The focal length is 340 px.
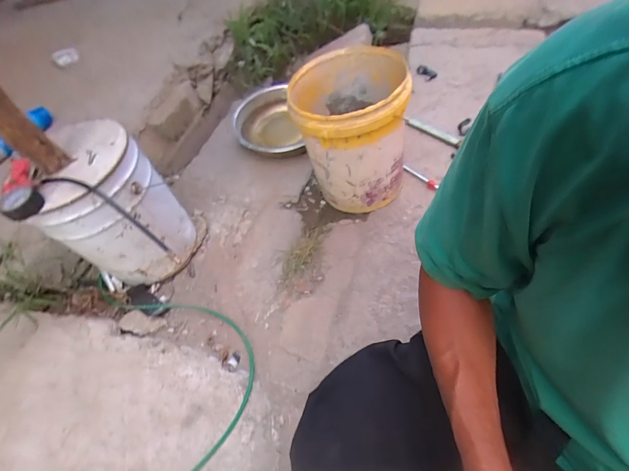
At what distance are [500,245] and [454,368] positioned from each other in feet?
0.49

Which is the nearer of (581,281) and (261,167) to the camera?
(581,281)

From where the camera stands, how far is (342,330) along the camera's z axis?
0.86 metres

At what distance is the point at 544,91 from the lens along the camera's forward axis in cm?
20.6

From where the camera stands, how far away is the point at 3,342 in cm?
76.2

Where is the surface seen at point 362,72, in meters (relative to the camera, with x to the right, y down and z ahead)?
(0.138, -0.467, 0.980)

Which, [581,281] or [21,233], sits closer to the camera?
[581,281]

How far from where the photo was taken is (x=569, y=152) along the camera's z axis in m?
0.20

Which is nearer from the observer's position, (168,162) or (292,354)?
(292,354)

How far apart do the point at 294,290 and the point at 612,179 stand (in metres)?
0.79

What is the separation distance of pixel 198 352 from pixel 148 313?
0.21 meters

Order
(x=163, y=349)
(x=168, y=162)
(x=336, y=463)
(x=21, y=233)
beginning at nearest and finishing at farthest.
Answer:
(x=336, y=463) < (x=163, y=349) < (x=21, y=233) < (x=168, y=162)

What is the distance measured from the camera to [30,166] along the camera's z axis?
2.469 ft

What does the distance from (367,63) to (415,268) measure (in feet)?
1.93

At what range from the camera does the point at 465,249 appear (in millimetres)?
330

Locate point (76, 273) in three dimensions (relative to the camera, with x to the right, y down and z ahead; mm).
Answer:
(-716, 113, 1028)

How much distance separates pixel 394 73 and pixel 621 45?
3.113ft

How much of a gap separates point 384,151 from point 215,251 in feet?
1.92

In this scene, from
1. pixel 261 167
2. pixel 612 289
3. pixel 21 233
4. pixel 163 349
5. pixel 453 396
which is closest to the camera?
pixel 612 289

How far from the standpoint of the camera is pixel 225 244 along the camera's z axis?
1069 mm

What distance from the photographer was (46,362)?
0.76 m

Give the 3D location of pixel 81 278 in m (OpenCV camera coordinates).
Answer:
(-0.707, 0.132, 1.038)

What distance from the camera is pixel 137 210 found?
815mm
